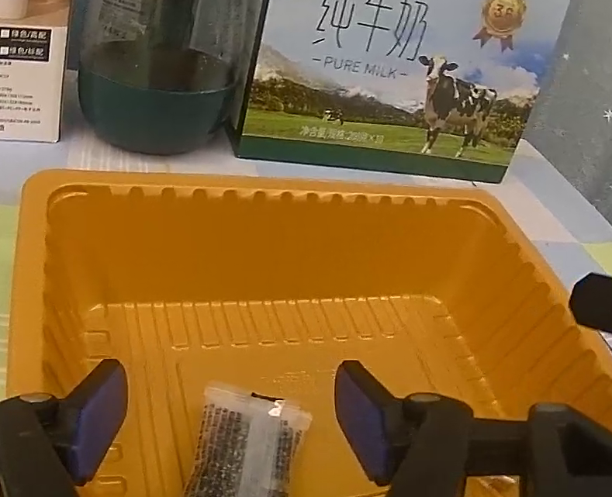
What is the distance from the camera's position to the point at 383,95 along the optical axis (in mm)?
464

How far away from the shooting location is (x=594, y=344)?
0.27m

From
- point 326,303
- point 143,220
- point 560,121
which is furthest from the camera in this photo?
point 560,121

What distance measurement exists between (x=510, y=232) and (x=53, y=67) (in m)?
0.33

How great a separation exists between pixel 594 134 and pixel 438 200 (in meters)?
0.62

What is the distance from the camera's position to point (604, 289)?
19.5cm

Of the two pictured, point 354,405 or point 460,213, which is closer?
point 354,405

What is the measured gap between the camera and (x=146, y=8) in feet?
1.19

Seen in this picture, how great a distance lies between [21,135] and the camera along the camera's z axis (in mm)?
395

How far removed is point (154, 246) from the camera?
280mm

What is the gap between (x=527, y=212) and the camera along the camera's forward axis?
0.52 m

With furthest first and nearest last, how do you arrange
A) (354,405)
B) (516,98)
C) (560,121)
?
(560,121)
(516,98)
(354,405)

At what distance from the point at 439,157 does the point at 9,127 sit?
0.37 metres

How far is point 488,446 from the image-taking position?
0.306 feet

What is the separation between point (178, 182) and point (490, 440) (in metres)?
0.21

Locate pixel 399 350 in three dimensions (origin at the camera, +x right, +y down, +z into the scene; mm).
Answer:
(54, 58, 323)

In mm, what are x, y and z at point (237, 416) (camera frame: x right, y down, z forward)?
(-28, 71, 234)

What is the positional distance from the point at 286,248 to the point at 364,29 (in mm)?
213

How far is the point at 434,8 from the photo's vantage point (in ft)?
1.40

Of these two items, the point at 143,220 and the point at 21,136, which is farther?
the point at 21,136

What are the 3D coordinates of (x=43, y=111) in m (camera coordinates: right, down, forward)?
(-0.194, -0.103, 0.390)

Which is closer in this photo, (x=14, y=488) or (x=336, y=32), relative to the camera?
(x=14, y=488)

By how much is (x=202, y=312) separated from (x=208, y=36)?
0.21 m
